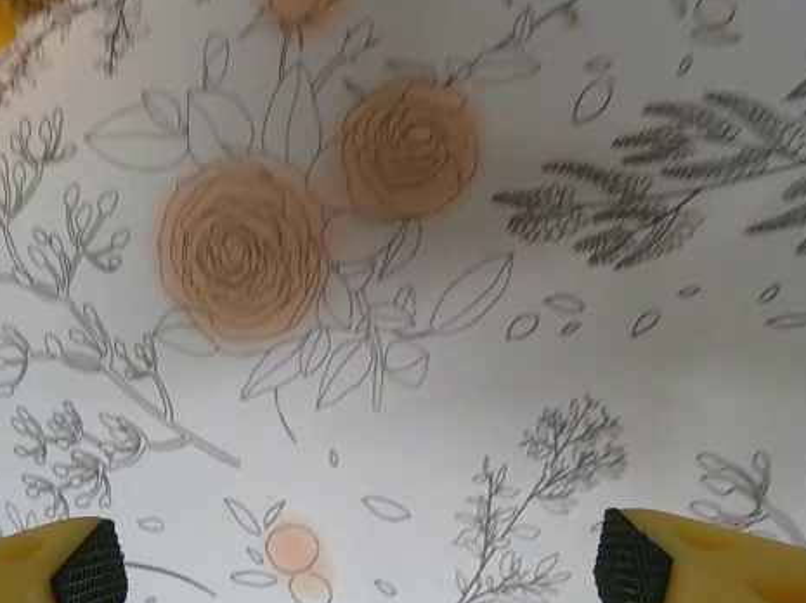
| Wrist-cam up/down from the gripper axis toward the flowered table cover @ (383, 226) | Up |
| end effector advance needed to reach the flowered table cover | 5.6 cm |
